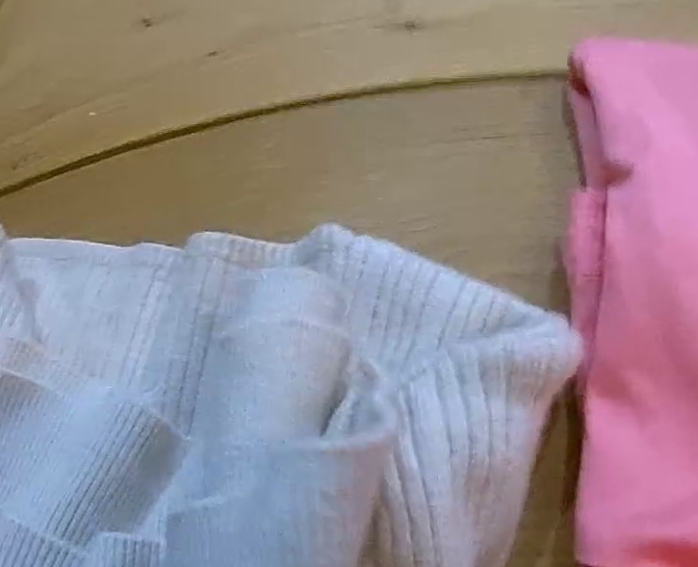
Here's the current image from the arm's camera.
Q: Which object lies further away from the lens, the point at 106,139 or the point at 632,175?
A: the point at 106,139
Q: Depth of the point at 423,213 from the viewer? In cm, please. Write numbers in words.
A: twenty-one centimetres
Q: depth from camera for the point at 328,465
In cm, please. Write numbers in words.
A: ten centimetres
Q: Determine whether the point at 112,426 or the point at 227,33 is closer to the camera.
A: the point at 112,426
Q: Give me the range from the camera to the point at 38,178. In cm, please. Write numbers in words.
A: twenty-eight centimetres
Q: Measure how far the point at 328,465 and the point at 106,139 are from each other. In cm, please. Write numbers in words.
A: twenty-four centimetres
